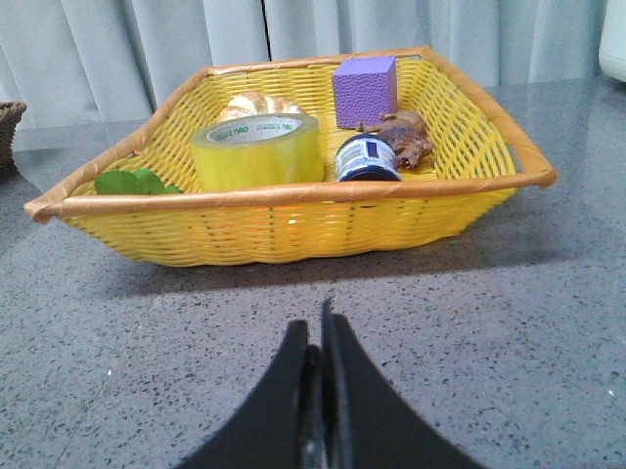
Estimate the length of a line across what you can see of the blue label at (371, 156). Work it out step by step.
Real size: about 4.4 cm
Edge pixels: (335, 157), (395, 156)
Apparent size = sqrt((395 - 335)^2 + (157 - 156)^2) = 60 px
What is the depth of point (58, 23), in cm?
71.2
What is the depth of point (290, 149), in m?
0.38
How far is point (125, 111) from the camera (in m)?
0.77
